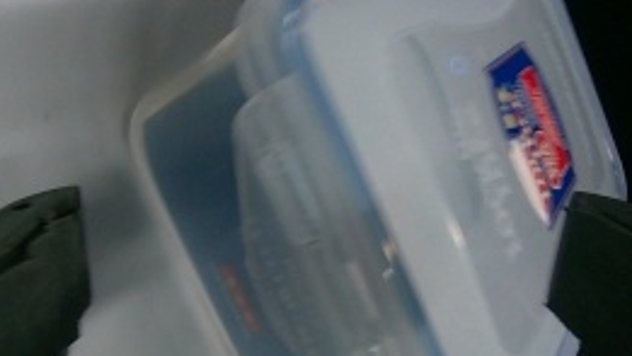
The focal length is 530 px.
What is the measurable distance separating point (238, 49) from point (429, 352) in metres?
0.07

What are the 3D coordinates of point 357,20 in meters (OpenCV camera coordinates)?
(0.008, -0.033, 0.112)

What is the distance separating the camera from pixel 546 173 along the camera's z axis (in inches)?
6.48

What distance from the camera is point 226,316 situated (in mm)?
141

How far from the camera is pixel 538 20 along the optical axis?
204 mm

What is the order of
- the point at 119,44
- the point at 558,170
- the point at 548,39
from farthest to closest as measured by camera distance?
the point at 548,39 → the point at 558,170 → the point at 119,44

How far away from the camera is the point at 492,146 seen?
0.14m

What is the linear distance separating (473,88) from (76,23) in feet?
0.35

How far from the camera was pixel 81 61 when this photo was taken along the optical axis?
5.35 inches

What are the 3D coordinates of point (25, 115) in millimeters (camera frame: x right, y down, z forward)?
(-70, -15, 121)

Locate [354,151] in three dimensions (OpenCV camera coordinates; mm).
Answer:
(7, -5, 100)

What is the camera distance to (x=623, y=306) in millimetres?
81

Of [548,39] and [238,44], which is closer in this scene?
[238,44]

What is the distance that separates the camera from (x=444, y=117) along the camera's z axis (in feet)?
0.42

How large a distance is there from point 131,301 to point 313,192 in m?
0.06

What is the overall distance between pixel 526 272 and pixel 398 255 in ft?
0.18

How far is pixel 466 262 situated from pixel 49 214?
0.09 meters

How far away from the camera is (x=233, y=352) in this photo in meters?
0.15

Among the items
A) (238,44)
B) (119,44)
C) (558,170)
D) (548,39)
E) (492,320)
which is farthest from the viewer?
(548,39)

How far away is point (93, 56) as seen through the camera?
13.9 centimetres

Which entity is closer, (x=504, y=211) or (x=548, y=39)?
(x=504, y=211)

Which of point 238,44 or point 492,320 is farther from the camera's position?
point 492,320
